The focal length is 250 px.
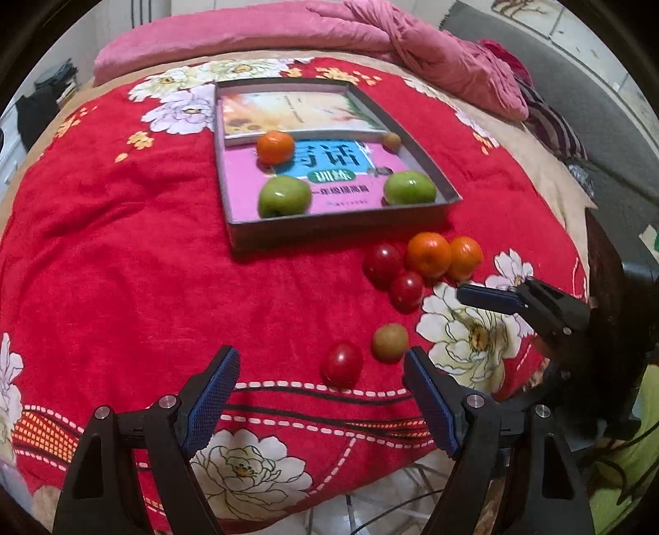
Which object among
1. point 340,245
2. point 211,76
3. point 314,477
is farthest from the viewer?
point 211,76

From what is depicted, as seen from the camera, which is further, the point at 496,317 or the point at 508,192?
the point at 508,192

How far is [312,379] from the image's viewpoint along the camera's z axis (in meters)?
0.161

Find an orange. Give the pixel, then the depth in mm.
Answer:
[274,147], 215 mm

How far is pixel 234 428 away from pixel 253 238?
133 mm

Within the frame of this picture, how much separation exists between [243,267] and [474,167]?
38.0 cm

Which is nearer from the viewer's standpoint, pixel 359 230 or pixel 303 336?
pixel 303 336

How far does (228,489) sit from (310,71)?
2.006 ft

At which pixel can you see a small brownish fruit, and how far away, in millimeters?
(391, 140), 280 millimeters

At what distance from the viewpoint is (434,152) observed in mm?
310

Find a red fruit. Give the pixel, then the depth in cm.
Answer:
(341,364), 15.4 cm

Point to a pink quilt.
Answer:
[370,32]

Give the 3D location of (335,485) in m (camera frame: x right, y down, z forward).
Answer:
(0.008, 0.150, 0.141)

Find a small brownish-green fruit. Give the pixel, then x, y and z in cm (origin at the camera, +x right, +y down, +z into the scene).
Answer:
[389,342], at (4.6, 4.3, 17.3)

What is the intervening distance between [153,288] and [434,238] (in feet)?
0.755

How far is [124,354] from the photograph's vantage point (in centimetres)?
13.4

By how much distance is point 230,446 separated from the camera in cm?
13.2

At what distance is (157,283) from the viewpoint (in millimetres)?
159

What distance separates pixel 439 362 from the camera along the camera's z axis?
0.605ft

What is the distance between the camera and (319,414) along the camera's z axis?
0.500 ft

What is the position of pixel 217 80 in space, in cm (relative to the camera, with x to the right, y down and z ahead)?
(-18.8, -35.3, 31.2)

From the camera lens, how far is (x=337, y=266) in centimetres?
20.2
